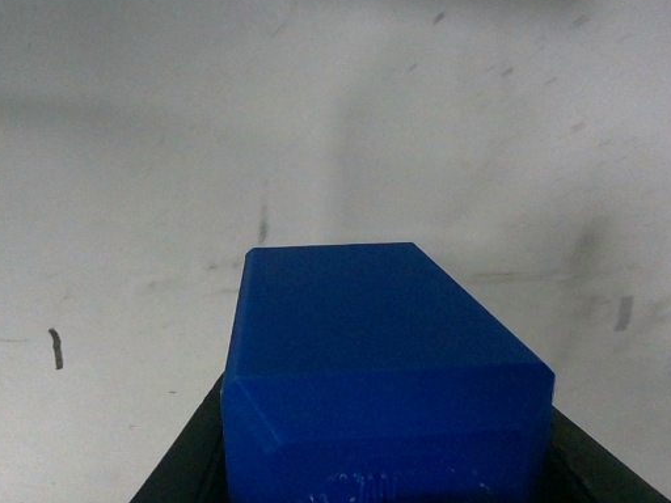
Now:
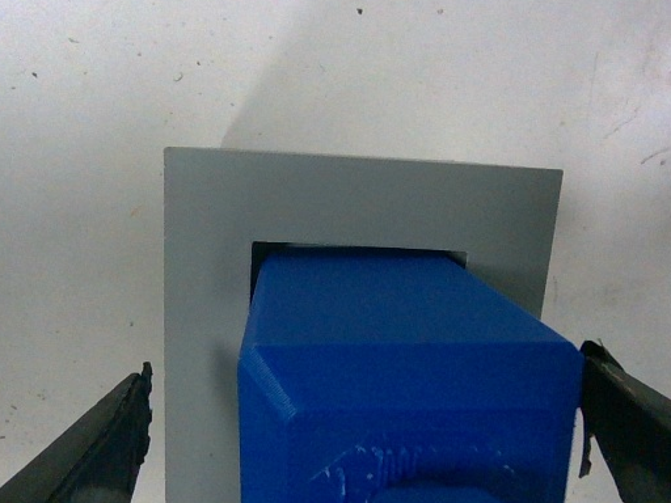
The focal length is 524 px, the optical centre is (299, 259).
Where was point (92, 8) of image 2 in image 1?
out of view
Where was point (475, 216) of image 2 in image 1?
out of view
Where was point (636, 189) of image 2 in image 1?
out of view
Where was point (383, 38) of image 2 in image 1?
out of view
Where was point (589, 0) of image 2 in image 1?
out of view
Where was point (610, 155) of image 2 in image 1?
out of view
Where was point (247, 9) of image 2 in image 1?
out of view
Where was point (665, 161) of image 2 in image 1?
out of view
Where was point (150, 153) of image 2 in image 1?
out of view
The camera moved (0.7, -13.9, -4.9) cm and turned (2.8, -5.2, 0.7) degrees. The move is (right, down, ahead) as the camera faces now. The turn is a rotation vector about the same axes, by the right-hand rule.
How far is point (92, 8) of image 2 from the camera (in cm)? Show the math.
In image 1: out of view, so can't triangulate
Estimated depth ~ 18.1 cm
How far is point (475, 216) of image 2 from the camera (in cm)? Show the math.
In image 1: out of view, so can't triangulate
Estimated depth ~ 11.9 cm
